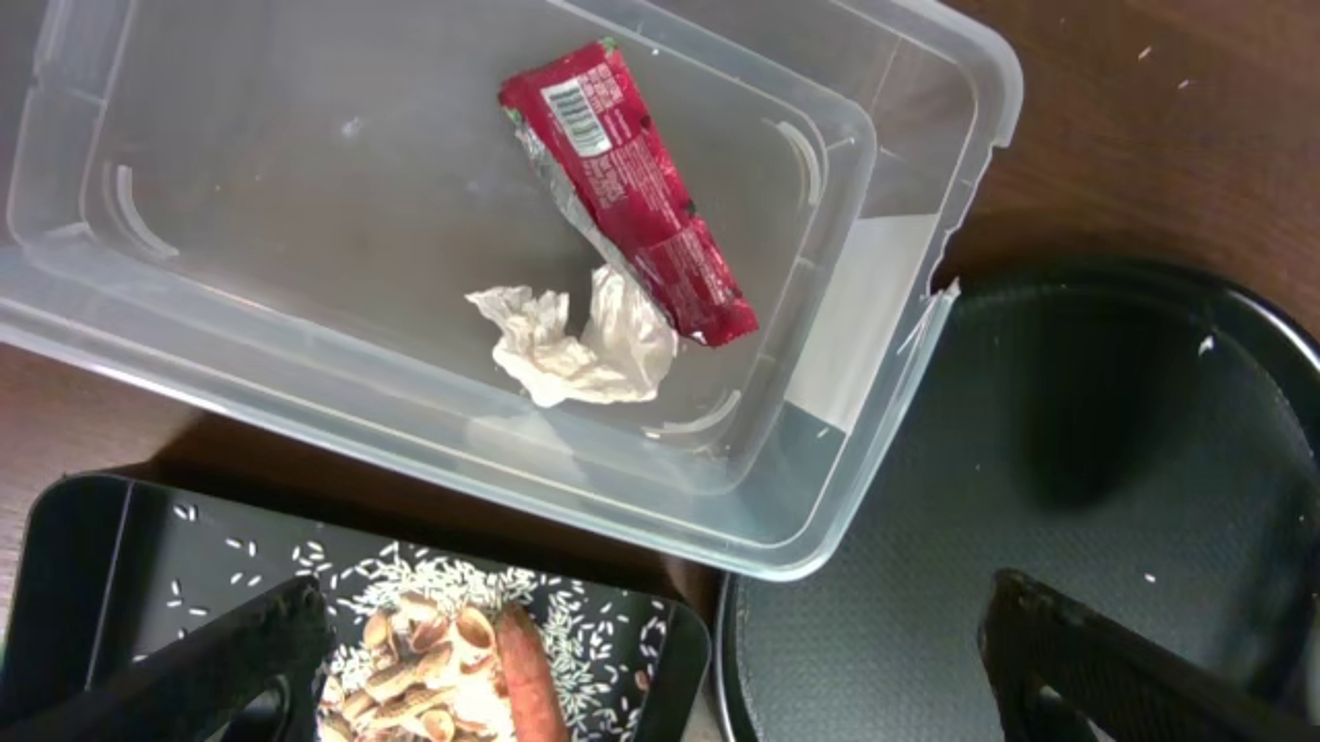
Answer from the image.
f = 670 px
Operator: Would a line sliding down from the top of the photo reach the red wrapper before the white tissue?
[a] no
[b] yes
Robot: [b]
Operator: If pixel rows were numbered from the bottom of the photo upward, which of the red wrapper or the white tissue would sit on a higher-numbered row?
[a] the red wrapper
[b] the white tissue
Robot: [a]
